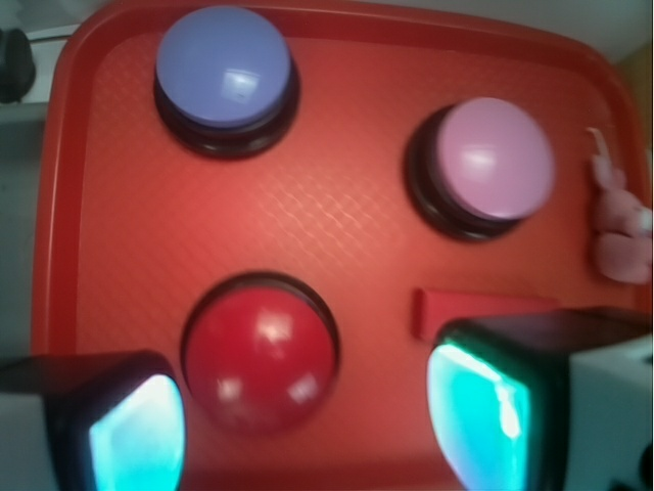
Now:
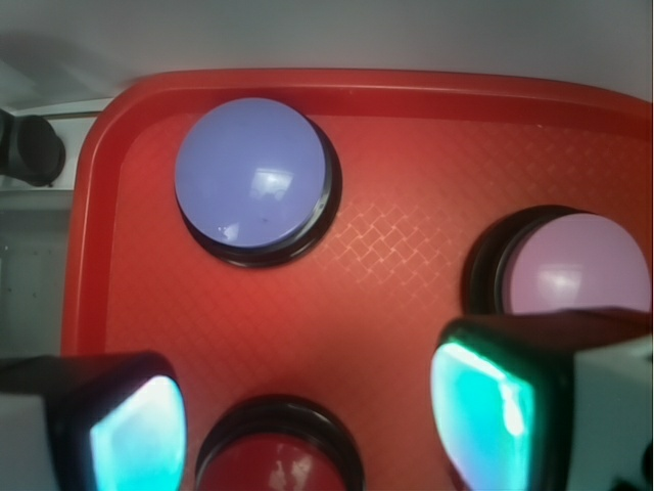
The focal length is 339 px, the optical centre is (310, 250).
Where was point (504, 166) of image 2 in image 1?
[427, 79]
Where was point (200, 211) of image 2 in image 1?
[181, 96]
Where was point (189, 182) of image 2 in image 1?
[170, 73]
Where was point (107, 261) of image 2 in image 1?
[84, 159]
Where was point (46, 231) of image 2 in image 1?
[16, 142]
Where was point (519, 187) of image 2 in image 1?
[439, 96]
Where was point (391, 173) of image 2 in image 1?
[339, 82]
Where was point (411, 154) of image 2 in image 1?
[354, 69]
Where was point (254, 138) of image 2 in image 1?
[227, 39]
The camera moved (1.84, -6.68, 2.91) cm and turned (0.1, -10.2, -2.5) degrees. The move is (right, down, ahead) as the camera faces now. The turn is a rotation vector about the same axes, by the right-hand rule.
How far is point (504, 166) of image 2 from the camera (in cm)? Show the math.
In image 1: (427, 79)
Lens distortion: small
Corrected for the turn = (427, 79) rotated by (-0.1, 10.2, 2.5) degrees = (508, 72)
Parallax in y = 72 - 166 = -94 px
Pixels from centre = 72 - 250 = -178 px
Depth = (focal length · move down - pixels from centre · move ahead) / parallax = (339 · (-6.68) - (-178) · 2.91) / (-94) = (-2264.52 - (-517.98)) / (-94) = -1746.54 / (-94) = 18.6 cm
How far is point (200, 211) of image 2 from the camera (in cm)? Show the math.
In image 1: (181, 96)
Lens distortion: small
Corrected for the turn = (181, 96) rotated by (-0.1, 10.2, 2.5) degrees = (253, 100)
Parallax in y = 100 - 211 = -111 px
Pixels from centre = 100 - 250 = -150 px
Depth = (focal length · move down - pixels from centre · move ahead) / parallax = (339 · (-6.68) - (-150) · 2.91) / (-111) = (-2264.52 - (-436.5)) / (-111) = -1828.02 / (-111) = 16.5 cm
